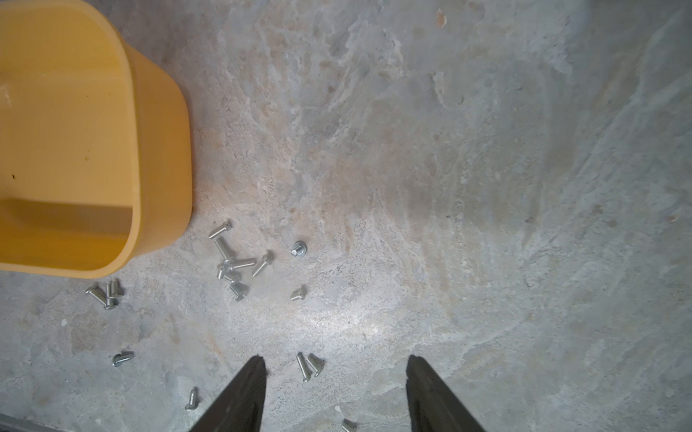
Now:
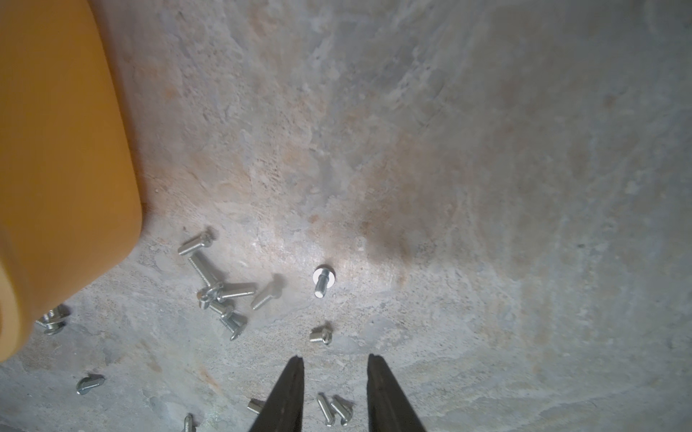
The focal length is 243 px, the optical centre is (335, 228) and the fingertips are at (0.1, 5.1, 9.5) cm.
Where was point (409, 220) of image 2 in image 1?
[347, 207]
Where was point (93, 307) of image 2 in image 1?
[142, 287]
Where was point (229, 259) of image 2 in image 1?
[240, 241]
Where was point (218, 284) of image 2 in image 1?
[231, 258]
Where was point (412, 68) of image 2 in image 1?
[339, 127]
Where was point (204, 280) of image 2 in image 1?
[223, 255]
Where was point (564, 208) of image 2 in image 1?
[432, 194]
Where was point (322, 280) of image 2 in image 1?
[299, 252]
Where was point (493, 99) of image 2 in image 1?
[381, 139]
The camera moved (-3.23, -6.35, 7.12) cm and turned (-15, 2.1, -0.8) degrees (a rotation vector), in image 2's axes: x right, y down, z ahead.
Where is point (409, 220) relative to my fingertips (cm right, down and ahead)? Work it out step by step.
In image 1: (347, 207)
Lens distortion: small
With the camera's turn undone = (347, 207) rotated by (15, -2.1, 0.8) degrees = (339, 140)
Shift in y = 140 - 220 = -80 px
Pixels from centre = 140 - 228 = -88 px
Depth = (focal length * move down - pixels from centre * move ahead) / shift = (243 * (-6.35) - (-88) * 7.12) / (-80) = (-1543.05 - (-626.56)) / (-80) = -916.49 / (-80) = 11.5 cm
Right of the camera = (x - centre x) * depth / focal length = (409 - 335) * 11.5 / 243 = 3.5 cm
Down from the camera = (y - centre y) * depth / focal length = (220 - 228) * 11.5 / 243 = -0.4 cm
From the fingertips = (right, down, depth) - fingertips = (3.5, -0.4, 11.5) - (0.1, 5.1, 9.5) = (3.4, -5.5, 2.0) cm
Between the fingers? no
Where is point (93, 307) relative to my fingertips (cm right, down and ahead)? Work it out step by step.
In image 1: (142, 287)
Lens distortion: small
With the camera's turn undone = (142, 287) rotated by (15, -2.1, 0.8) degrees = (132, 220)
Shift in y = 220 - 307 = -87 px
Pixels from centre = 220 - 228 = -8 px
Depth = (focal length * move down - pixels from centre * move ahead) / shift = (243 * (-6.35) - (-8) * 7.12) / (-87) = (-1543.05 - (-56.96)) / (-87) = -1486.09 / (-87) = 17.1 cm
Right of the camera ≈ -17.1 cm
Down from the camera ≈ 5.2 cm
From the fingertips = (right, down, depth) - fingertips = (-17.1, 5.2, 17.1) - (0.1, 5.1, 9.5) = (-17.2, 0.1, 7.6) cm
Between the fingers? no
